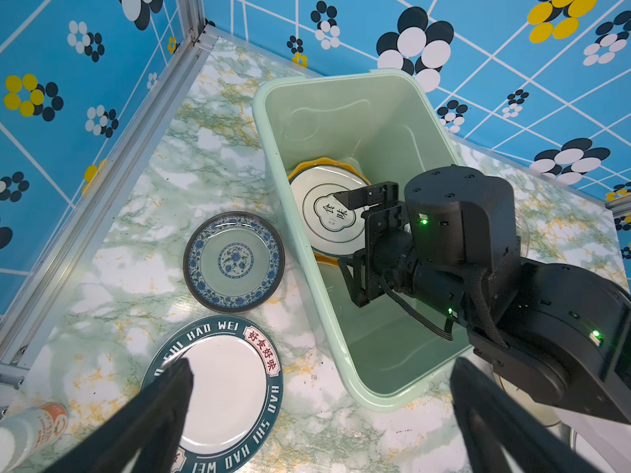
farther of pixel (52, 250) and pixel (598, 64) = pixel (598, 64)
depth reading for pixel (575, 111) (inches) = 22
farther target (pixel (324, 38), pixel (54, 191)) = pixel (324, 38)
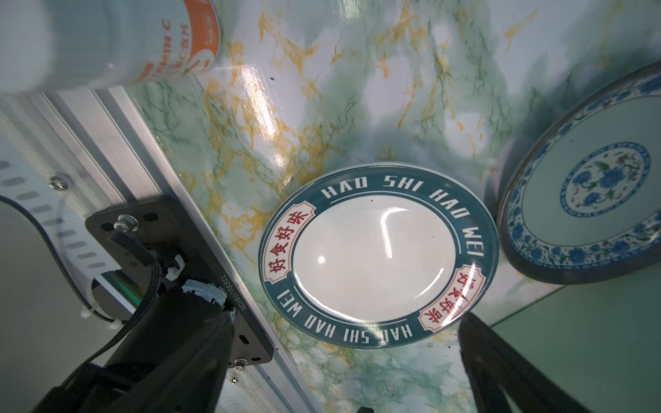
farther of pixel (228, 114) and pixel (581, 375) = pixel (581, 375)
depth reading for pixel (577, 265) (inches) = 7
farther target (pixel (325, 42), pixel (447, 202)) = pixel (447, 202)
